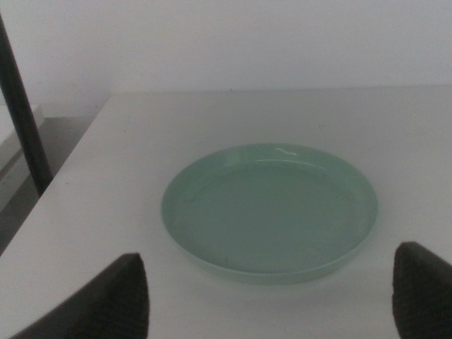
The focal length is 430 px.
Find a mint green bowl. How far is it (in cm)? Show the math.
Location: (269, 207)
Endpoints: (163, 197), (375, 221)
Size in the image = sqrt((375 - 163)^2 + (221 - 197)^2) = 213 px
Physical size: about 18.6 cm
Distance = focal length * physical size / size in the image = 430 * 18.6 / 213 = 37.5 cm
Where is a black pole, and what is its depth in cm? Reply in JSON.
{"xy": [10, 94], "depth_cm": 39.0}
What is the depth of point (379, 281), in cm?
31.0
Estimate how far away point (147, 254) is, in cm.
33.9
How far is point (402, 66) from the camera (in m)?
0.616
